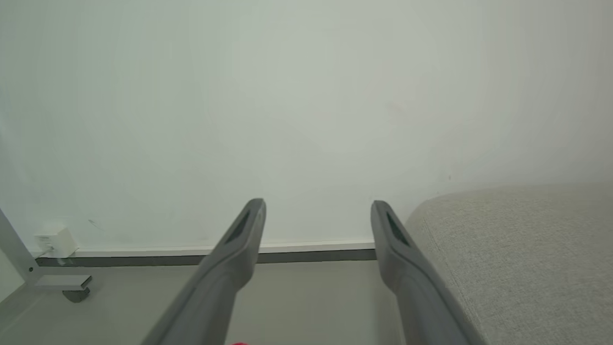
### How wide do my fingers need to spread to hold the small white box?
About 9.2 cm

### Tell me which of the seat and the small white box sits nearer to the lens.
The seat

